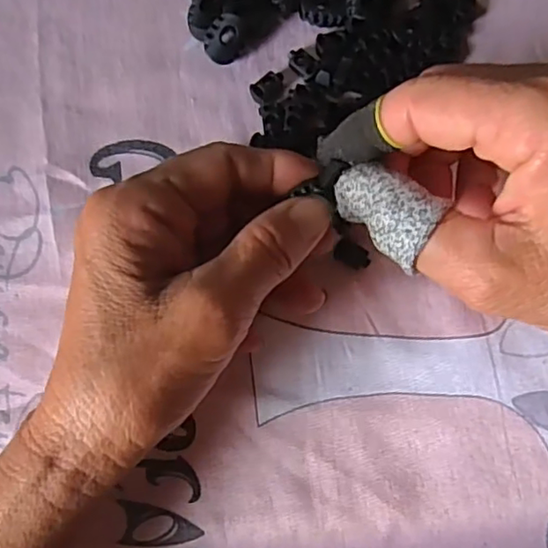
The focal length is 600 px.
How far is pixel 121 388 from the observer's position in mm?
175

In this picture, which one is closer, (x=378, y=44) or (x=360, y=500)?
(x=360, y=500)

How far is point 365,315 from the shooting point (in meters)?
0.26

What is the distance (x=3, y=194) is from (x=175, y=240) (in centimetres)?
11.0

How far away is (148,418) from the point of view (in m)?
0.18

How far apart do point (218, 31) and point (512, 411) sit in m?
0.20

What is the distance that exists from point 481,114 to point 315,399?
127 mm

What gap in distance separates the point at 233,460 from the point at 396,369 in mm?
77

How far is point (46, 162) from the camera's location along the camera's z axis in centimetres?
26.3

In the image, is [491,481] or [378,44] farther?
[378,44]

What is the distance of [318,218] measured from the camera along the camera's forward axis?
0.21 meters

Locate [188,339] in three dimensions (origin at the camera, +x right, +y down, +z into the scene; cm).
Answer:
(-2.7, 2.0, 18.1)

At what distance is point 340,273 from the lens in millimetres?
258

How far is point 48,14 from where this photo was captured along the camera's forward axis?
11.00 inches

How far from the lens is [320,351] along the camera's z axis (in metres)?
0.25

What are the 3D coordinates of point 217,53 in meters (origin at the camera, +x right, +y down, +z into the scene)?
(-0.026, -0.098, 0.269)

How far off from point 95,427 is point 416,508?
135mm

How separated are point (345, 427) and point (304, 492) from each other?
31 mm

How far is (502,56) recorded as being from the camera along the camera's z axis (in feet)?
0.92

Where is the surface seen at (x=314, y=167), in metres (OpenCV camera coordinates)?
(0.014, -0.039, 0.222)
